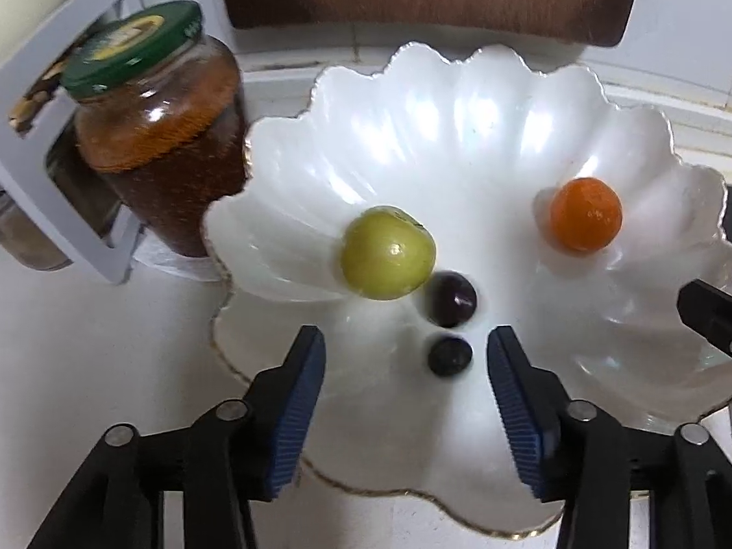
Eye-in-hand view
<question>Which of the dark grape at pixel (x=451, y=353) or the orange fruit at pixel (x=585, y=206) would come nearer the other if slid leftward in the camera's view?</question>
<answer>the orange fruit</answer>
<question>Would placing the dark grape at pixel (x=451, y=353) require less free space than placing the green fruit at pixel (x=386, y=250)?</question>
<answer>yes</answer>
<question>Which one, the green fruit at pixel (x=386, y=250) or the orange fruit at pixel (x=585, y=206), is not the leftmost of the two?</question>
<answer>the orange fruit</answer>
